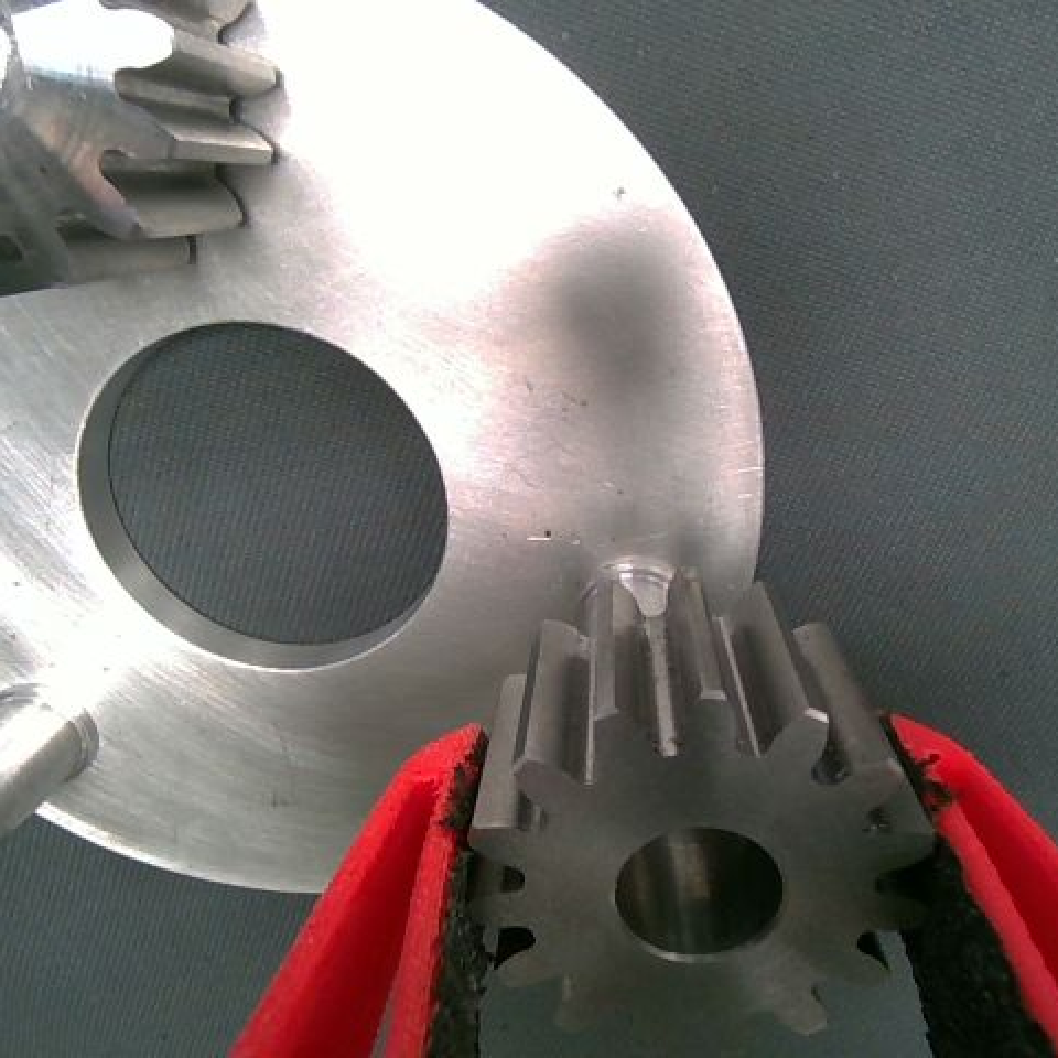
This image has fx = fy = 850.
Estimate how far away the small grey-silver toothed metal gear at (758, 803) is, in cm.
7.5
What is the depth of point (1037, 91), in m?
0.100
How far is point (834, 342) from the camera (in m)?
0.111
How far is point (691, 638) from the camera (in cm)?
7.9
